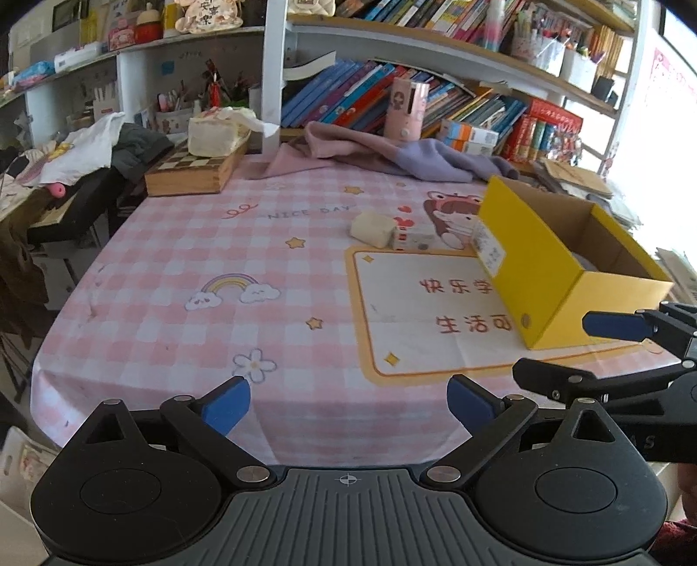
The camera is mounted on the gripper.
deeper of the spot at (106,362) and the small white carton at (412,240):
the small white carton at (412,240)
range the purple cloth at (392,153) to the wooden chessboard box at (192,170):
378mm
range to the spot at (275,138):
643mm
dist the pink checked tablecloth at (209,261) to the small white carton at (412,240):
260mm
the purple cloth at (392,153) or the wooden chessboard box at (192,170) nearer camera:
the wooden chessboard box
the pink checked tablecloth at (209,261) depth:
371mm
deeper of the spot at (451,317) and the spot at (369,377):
the spot at (451,317)
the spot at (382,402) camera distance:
267mm
